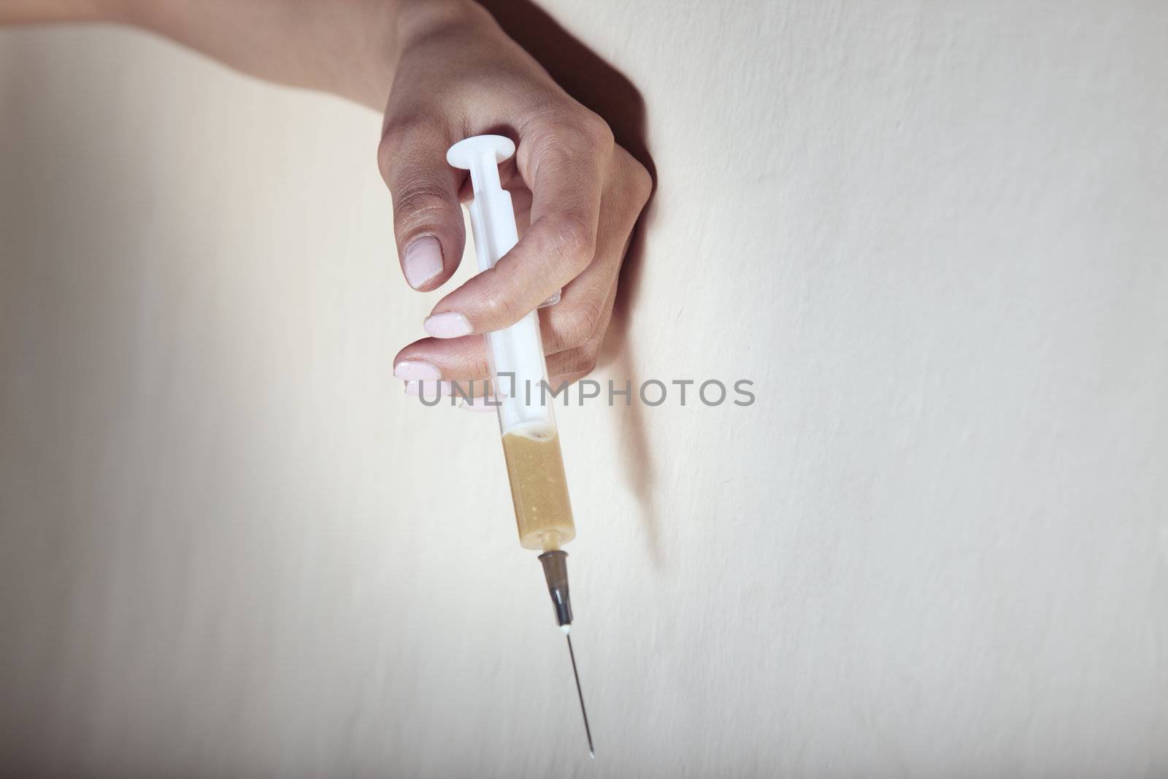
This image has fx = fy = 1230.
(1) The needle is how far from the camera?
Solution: Roughly 31.3cm
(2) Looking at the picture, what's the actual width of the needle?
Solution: Roughly 0.1cm
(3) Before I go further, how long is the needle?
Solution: Roughly 3.4cm
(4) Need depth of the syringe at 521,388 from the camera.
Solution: Roughly 32.7cm
